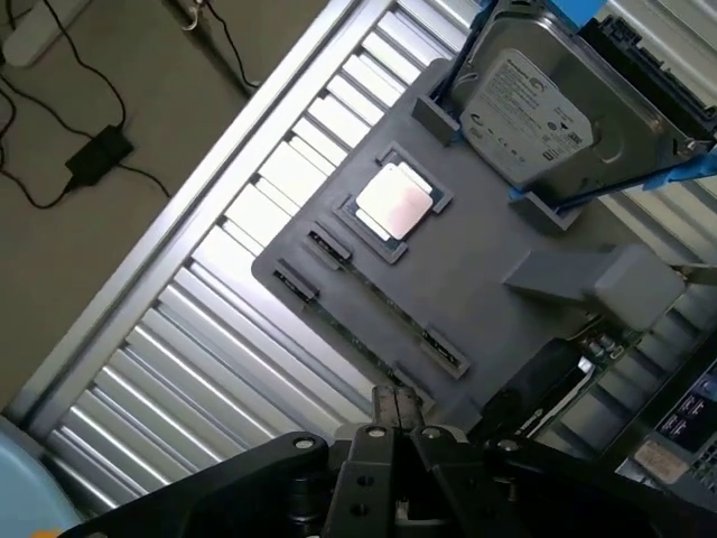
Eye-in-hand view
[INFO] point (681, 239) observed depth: 32 cm.
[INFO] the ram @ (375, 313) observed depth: 32 cm.
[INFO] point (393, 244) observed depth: 31 cm.
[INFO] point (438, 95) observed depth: 28 cm.
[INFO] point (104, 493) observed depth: 33 cm.
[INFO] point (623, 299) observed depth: 18 cm.
